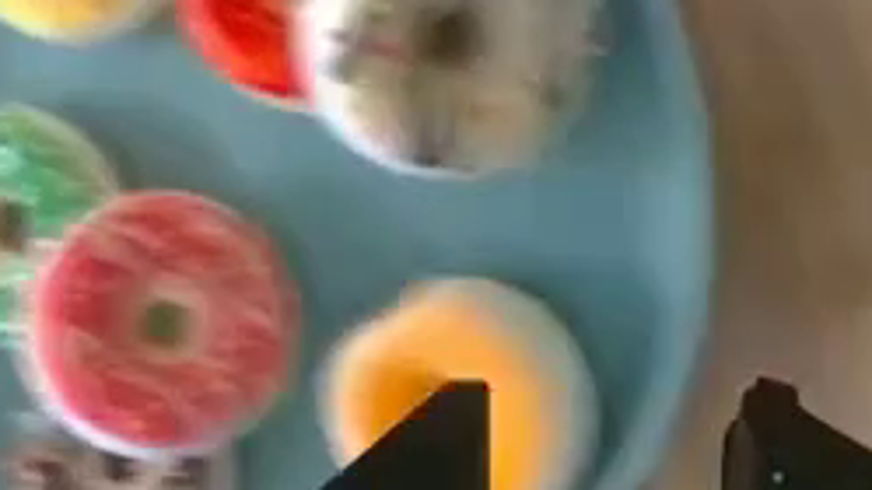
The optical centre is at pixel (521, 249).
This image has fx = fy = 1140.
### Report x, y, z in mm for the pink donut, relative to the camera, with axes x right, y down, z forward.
-65, 11, 209

